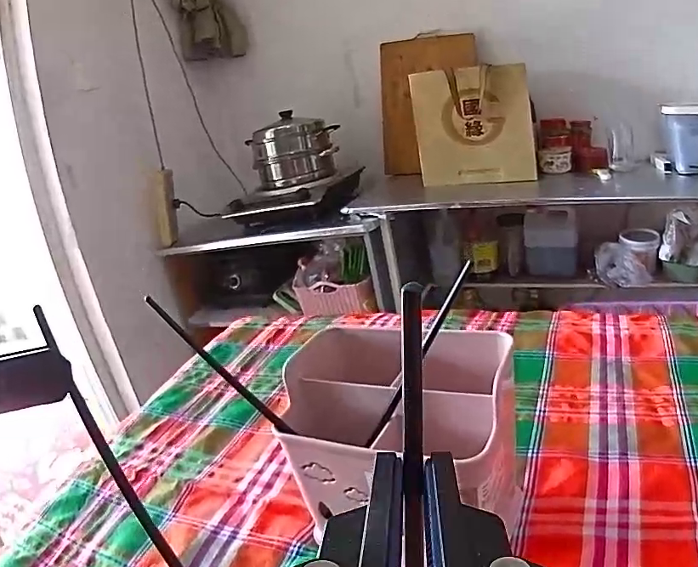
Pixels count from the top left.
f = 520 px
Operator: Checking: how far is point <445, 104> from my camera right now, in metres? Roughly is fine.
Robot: Maybe 1.31 metres.
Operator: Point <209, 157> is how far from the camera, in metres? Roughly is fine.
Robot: Close to 1.78 metres.
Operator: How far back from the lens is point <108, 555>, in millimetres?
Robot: It's 384 millimetres away.
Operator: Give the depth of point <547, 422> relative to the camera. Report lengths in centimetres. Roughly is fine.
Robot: 44 centimetres from the camera.
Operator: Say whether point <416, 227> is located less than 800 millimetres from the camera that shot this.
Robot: No.
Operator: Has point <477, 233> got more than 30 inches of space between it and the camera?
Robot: Yes.
